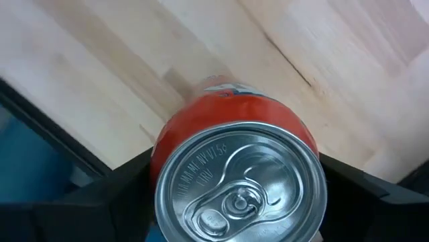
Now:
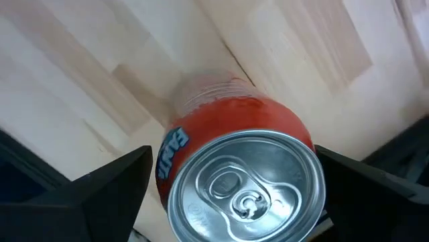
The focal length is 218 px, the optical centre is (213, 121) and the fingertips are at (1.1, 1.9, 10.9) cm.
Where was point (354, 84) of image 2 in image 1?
[415, 64]
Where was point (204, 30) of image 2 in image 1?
[246, 28]
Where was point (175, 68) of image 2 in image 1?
[221, 67]
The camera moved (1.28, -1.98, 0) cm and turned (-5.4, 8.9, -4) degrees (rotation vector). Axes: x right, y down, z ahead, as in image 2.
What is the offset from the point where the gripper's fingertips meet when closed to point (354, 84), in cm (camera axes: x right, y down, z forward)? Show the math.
Match in image 1: (415, 64)
Lens distortion: small
With the camera's turn undone = (415, 64) rotated by (5.4, -8.9, 4) degrees = (367, 62)
Disparity in y = 62 - 84 = -22 px
Pixels from centre = 62 - 121 = -59 px
Depth = (focal length · move down - pixels from centre · move ahead) / disparity = (218 · (-1.98) - (-59) · 0) / (-22) = (-431.64 - 0) / (-22) = -431.64 / (-22) = 19.6 cm
Right of the camera = (x - centre x) · depth / focal length = (354 - 213) · 19.6 / 218 = 12.7 cm
Down from the camera = (y - centre y) · depth / focal length = (84 - 121) · 19.6 / 218 = -3.3 cm
Offset = (right, down, depth) - fingertips = (12.7, -3.3, 19.6) - (1.1, 1.9, 10.9) = (11.6, -5.2, 8.7) cm
Between the fingers? no
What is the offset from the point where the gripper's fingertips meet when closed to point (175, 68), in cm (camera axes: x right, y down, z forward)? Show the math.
Match in image 1: (221, 67)
Lens distortion: small
With the camera's turn undone = (221, 67) rotated by (5.4, -8.9, 4) degrees = (191, 44)
Disparity in y = 44 - 68 = -24 px
Pixels from centre = 44 - 121 = -77 px
Depth = (focal length · move down - pixels from centre · move ahead) / disparity = (218 · (-1.98) - (-77) · 0) / (-24) = (-431.64 - 0) / (-24) = -431.64 / (-24) = 18.0 cm
Right of the camera = (x - centre x) · depth / focal length = (175 - 213) · 18.0 / 218 = -3.1 cm
Down from the camera = (y - centre y) · depth / focal length = (68 - 121) · 18.0 / 218 = -4.4 cm
Offset = (right, down, depth) - fingertips = (-3.1, -4.4, 18.0) - (1.1, 1.9, 10.9) = (-4.2, -6.3, 7.1) cm
Between the fingers? no
